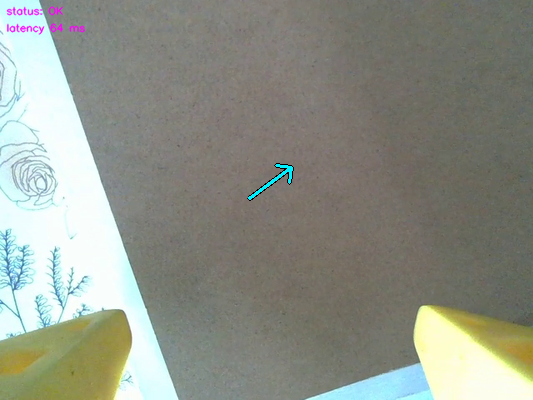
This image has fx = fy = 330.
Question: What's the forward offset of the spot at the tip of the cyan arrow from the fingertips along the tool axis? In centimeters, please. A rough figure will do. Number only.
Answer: 6

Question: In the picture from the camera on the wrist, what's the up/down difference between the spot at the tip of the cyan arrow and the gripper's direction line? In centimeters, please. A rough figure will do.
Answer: up by 3

